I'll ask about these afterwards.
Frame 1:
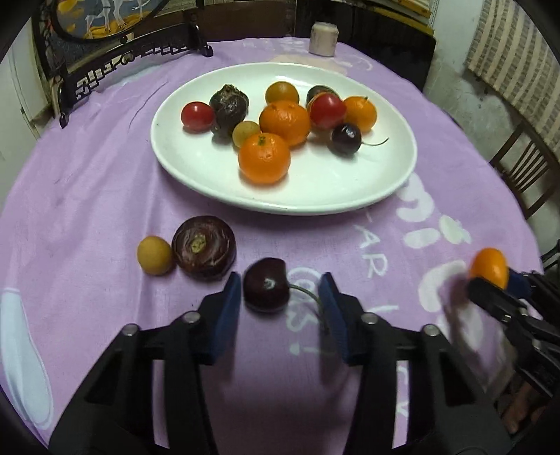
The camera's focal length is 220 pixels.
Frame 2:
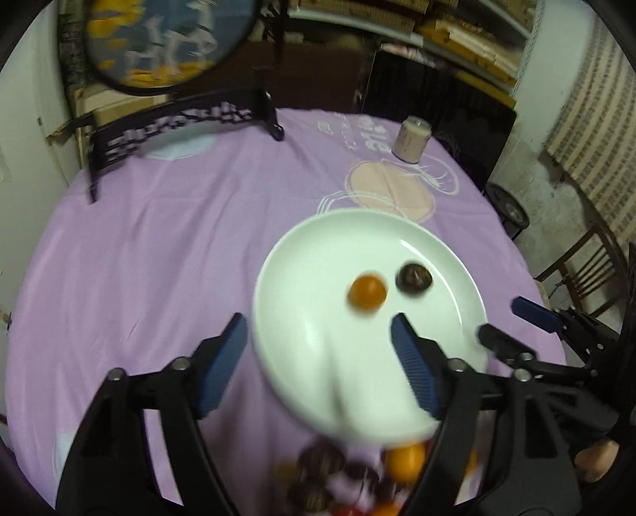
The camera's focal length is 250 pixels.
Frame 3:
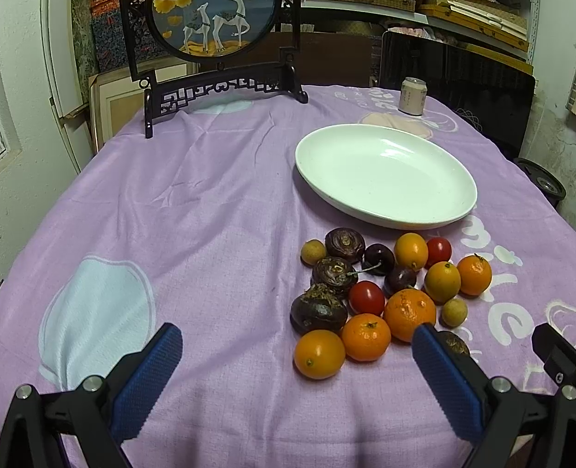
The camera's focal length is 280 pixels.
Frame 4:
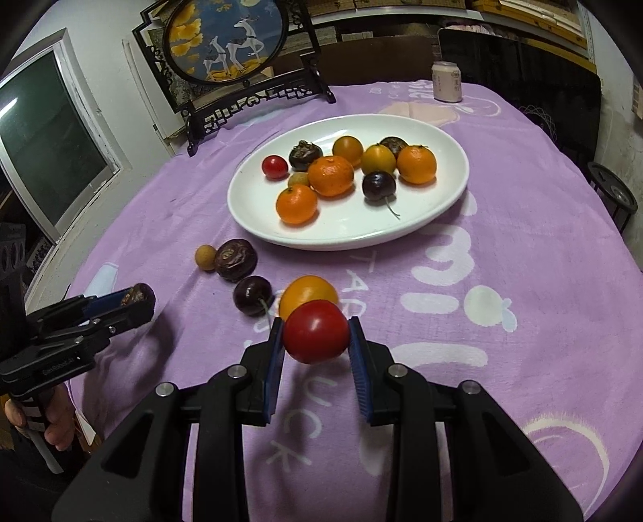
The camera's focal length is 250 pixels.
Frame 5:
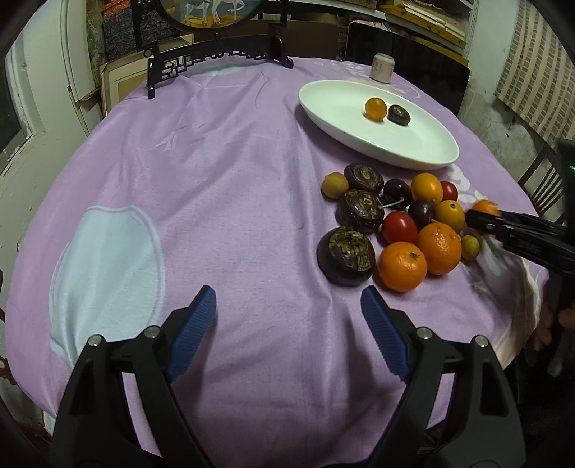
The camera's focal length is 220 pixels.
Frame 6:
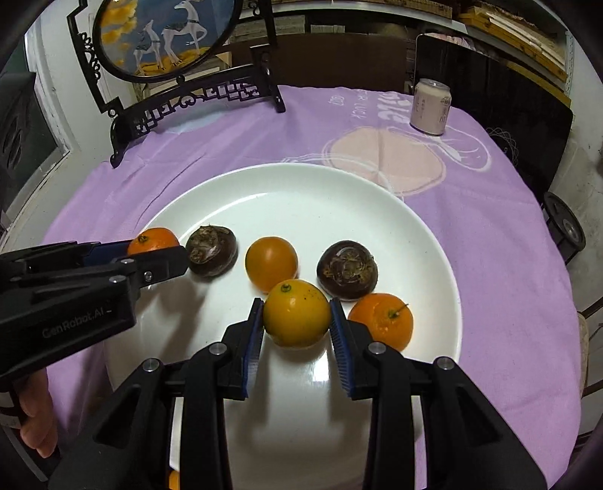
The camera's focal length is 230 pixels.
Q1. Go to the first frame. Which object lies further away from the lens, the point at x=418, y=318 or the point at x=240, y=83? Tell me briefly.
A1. Looks like the point at x=240, y=83.

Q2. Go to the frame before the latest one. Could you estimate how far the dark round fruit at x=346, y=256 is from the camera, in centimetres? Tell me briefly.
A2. The camera is 13.9 centimeters from the dark round fruit at x=346, y=256.

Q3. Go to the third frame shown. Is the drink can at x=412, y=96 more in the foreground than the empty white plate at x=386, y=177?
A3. no

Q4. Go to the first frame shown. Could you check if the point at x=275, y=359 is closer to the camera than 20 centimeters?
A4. yes

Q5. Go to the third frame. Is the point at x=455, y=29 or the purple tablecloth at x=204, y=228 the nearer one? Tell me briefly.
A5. Going with the purple tablecloth at x=204, y=228.

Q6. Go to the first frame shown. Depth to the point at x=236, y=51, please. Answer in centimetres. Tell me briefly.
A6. I'd say 37.7 centimeters.

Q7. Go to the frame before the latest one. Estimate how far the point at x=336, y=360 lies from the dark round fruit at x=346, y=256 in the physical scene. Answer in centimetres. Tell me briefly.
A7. About 6.6 centimeters apart.

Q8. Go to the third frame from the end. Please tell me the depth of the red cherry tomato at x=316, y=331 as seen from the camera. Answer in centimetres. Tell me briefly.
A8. It's roughly 10.2 centimeters from the lens.

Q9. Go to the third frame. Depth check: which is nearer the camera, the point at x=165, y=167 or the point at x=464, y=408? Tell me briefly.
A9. I'd say the point at x=464, y=408.

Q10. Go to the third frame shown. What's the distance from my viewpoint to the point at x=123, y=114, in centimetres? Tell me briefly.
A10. About 119.9 centimeters.

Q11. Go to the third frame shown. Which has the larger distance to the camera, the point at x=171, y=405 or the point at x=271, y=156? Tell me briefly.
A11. The point at x=271, y=156 is more distant.

